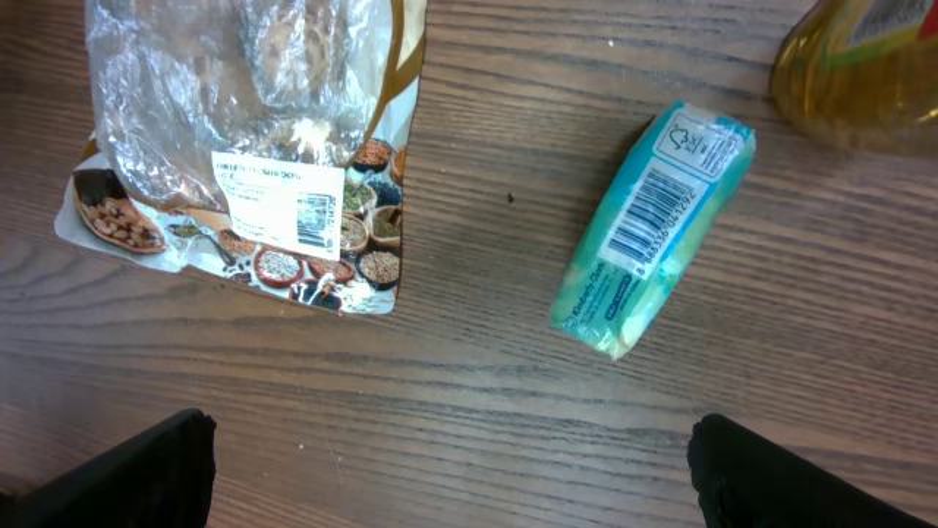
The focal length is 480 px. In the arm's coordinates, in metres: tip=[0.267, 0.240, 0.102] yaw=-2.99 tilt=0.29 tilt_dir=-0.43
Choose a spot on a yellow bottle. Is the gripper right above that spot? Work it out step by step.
Yellow bottle: pixel (855, 78)
Spot straight below the gripper: (530, 276)
Gap right in the picture ≈ 0.080 m
Gap up in the picture ≈ 0.071 m
Picture right, in the arm's axes = (cos(yaw), sin(yaw)) = (cos(-2.99), sin(-2.99)) = (-0.989, -0.151)
Picture up, in the arm's axes = (-sin(yaw), cos(yaw)) = (0.151, -0.989)
Move = gap right × picture right + gap up × picture up = 0.080 × (-0.989, -0.151) + 0.071 × (0.151, -0.989) = (-0.068, -0.082) m
Goal = tip + move = (0.267, 0.240) + (-0.068, -0.082) = (0.199, 0.158) m
Distance to move = √((-0.068)² + (-0.082)²) = 0.107 m
Lined up (within 0.02 m)? 0.107 ≥ 0.02, so no
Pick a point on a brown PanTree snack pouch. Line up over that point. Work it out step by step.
Brown PanTree snack pouch: pixel (239, 170)
Spot straight below the gripper: (530, 276)
Gap right in the picture ≈ -0.111 m
Gap up in the picture ≈ 0.042 m
Picture right, in the arm's axes = (cos(yaw), sin(yaw)) = (cos(-2.99), sin(-2.99)) = (-0.989, -0.151)
Picture up, in the arm's axes = (-sin(yaw), cos(yaw)) = (0.151, -0.989)
Move = gap right × picture right + gap up × picture up = -0.111 × (-0.989, -0.151) + 0.042 × (0.151, -0.989) = (0.116, -0.025) m
Goal = tip + move = (0.267, 0.240) + (0.116, -0.025) = (0.383, 0.215) m
Distance to move = √(0.116² + (-0.025)²) = 0.119 m
Lined up to begin with (within 0.02 m)? 0.119 ≥ 0.02, so no
